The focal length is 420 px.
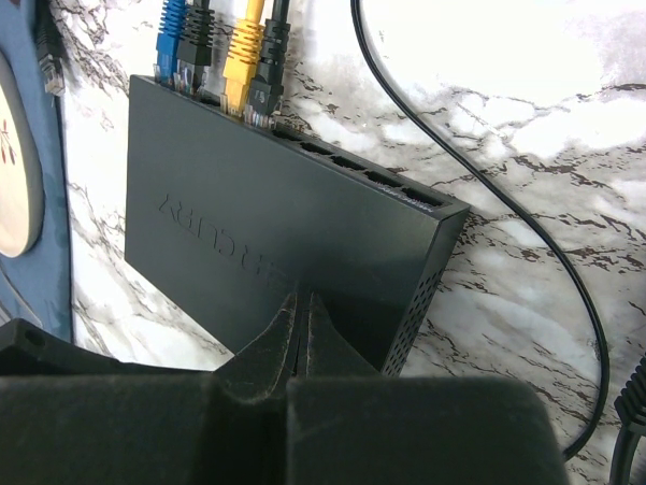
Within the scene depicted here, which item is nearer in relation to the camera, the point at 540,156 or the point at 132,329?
the point at 540,156

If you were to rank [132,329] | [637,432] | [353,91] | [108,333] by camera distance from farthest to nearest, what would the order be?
[108,333] → [132,329] → [353,91] → [637,432]

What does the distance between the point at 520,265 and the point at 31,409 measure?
0.420 feet

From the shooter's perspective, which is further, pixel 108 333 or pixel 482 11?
pixel 108 333

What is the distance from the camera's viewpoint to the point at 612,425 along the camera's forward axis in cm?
12.3

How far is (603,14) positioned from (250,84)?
11.0cm

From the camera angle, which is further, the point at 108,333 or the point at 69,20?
the point at 108,333

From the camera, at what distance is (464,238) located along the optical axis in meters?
0.14

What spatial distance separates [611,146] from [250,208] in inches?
4.52

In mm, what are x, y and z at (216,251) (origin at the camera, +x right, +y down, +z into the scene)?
(-45, 4, 179)

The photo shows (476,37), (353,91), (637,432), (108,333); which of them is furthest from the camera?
(108,333)

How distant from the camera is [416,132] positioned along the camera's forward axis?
14.0cm

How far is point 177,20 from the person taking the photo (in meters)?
0.18

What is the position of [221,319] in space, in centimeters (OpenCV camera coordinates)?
(-4.5, 3.5, 18.9)

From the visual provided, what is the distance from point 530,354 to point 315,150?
0.10 metres

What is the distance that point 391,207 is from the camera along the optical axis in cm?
12.3

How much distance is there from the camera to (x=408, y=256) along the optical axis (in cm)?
12.3

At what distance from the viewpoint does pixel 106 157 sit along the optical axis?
0.27m

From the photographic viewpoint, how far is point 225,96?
16.4cm

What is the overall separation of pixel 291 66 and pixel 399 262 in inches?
3.59

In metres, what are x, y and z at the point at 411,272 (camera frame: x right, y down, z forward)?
(0.026, 0.009, 0.124)

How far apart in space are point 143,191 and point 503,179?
0.16 metres

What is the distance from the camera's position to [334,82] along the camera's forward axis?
0.507ft
